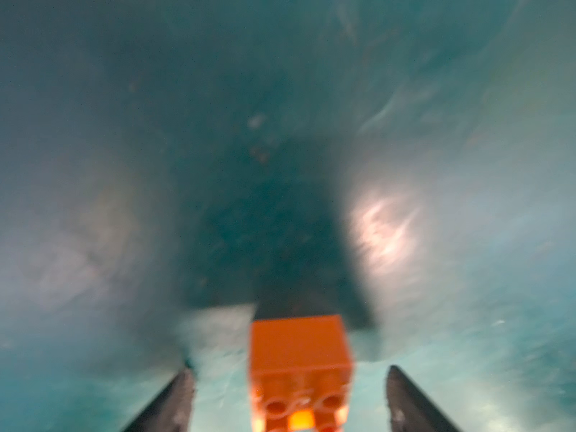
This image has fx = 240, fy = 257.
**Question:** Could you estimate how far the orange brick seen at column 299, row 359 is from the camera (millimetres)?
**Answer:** 70 millimetres

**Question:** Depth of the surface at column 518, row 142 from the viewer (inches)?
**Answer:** 2.5 inches

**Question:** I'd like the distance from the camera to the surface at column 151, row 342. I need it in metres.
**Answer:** 0.083 metres

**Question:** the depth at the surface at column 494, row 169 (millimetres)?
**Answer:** 65 millimetres

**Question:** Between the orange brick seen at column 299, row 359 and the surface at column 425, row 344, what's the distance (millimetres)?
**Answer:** 59 millimetres

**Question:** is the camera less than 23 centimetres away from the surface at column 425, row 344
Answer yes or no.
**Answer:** yes

